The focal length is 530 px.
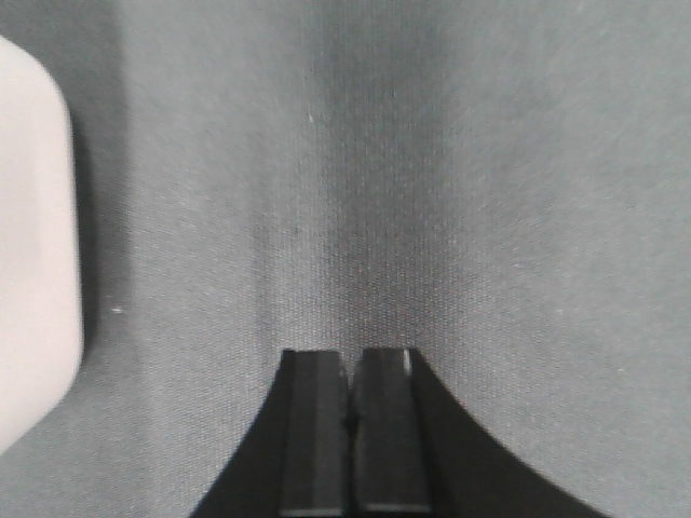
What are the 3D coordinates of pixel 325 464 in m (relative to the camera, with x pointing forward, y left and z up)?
(0.077, 0.003, -0.032)

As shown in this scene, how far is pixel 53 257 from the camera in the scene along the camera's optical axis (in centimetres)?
24.0

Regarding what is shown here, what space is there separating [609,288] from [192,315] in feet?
0.664

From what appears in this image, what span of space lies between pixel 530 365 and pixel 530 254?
53 millimetres

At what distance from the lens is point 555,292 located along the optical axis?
0.832 ft

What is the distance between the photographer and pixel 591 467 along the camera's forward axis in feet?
0.832

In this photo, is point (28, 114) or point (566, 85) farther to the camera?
point (566, 85)

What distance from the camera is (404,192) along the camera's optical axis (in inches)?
10.16

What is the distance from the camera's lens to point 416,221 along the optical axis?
258mm

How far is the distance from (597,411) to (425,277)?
10.2cm

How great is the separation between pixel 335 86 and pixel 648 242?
16.9 centimetres

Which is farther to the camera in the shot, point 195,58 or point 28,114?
point 195,58

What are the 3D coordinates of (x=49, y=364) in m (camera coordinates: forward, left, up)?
(0.232, 0.128, -0.053)

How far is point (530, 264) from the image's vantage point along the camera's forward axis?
25.4 centimetres

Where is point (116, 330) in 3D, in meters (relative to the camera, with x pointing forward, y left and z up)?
(0.271, 0.116, -0.045)

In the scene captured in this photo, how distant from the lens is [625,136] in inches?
10.25

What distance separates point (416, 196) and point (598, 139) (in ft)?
0.302

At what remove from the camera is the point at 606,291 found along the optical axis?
0.834 feet

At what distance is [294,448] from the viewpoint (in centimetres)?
8.1

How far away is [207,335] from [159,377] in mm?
33
